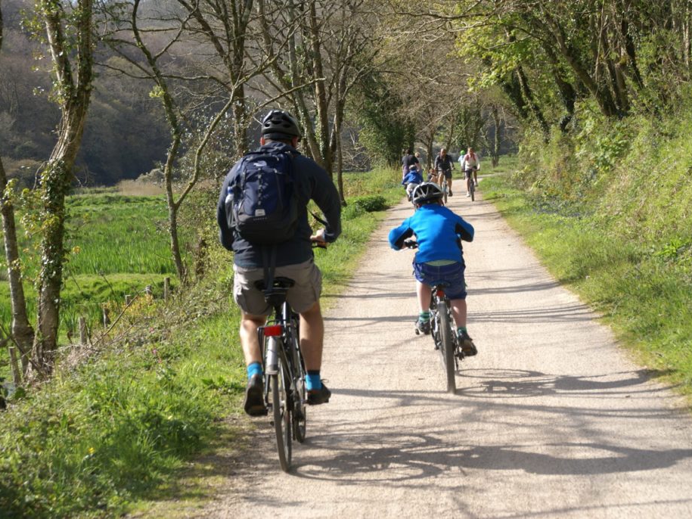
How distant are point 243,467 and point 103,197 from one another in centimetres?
5601

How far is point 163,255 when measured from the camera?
76.3ft

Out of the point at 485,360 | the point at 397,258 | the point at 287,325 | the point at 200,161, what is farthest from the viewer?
the point at 200,161

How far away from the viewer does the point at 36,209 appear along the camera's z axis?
1100 cm

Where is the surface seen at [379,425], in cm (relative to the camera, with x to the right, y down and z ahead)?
(23, 112, 534)

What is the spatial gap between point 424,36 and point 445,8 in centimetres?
171

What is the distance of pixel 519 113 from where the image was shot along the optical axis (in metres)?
30.1

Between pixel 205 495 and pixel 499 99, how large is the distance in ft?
120

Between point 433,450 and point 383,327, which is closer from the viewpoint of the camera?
point 433,450

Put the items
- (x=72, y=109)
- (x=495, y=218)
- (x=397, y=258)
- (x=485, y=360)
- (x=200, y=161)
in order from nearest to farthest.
(x=485, y=360) → (x=72, y=109) → (x=397, y=258) → (x=200, y=161) → (x=495, y=218)

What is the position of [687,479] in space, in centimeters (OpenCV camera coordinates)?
(178, 114, 409)

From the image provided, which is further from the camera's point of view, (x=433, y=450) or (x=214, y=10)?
(x=214, y=10)

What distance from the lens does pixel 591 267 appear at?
34.9ft

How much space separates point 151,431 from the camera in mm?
5013

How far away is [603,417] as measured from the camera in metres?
5.20

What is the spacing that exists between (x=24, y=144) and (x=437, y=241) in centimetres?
4263

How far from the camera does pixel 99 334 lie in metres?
12.8

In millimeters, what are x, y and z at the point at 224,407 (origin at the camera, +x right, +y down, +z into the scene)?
(-899, 1099, 5859)

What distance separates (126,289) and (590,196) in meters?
11.4

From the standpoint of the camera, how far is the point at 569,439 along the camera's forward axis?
4830mm

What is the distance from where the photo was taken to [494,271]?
39.6ft

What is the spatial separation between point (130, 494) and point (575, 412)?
294 cm

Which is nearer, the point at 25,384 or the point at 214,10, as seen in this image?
the point at 25,384
